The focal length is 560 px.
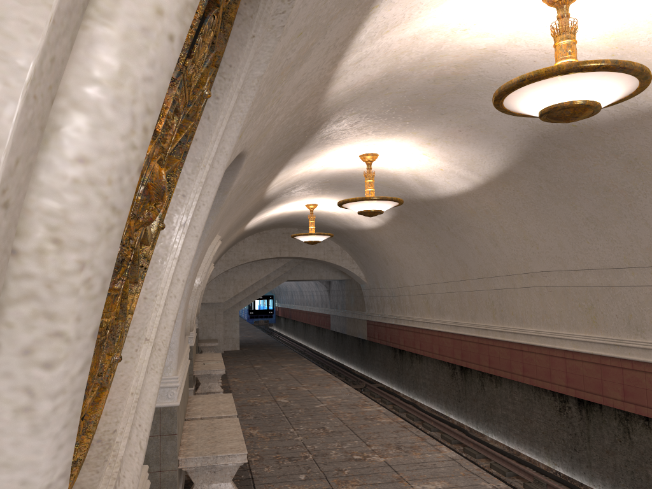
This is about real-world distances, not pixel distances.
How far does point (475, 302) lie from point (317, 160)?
4964 millimetres

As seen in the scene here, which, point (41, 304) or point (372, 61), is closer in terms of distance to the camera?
point (41, 304)

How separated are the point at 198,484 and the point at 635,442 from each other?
5.64m

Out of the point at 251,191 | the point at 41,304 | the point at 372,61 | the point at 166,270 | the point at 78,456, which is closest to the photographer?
the point at 41,304

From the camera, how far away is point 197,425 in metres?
6.19

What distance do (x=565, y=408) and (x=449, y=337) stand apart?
4.03 meters

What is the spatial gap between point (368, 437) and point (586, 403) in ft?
11.0

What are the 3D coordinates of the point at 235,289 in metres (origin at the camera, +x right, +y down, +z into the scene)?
(-2.93, 1.46, 18.38)

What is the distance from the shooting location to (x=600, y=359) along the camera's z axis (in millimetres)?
7808

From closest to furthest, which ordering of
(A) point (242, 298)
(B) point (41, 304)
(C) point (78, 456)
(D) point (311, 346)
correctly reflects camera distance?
1. (B) point (41, 304)
2. (C) point (78, 456)
3. (A) point (242, 298)
4. (D) point (311, 346)

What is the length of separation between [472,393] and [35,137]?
40.7 feet

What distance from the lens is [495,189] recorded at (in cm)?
848

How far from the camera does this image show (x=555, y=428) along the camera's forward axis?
8.99m

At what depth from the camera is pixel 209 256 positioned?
20.6ft

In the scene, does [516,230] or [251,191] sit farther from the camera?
[516,230]

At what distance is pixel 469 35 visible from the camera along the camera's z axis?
15.1ft

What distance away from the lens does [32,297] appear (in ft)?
0.92

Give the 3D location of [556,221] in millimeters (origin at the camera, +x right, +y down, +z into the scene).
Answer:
(3229, -316, 7899)

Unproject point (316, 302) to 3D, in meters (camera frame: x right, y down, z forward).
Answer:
(-0.45, 2.82, 27.65)

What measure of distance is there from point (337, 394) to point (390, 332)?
6.26 m

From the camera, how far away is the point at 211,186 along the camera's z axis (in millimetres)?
1333

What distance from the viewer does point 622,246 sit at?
7004mm

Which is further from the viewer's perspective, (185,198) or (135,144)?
(185,198)
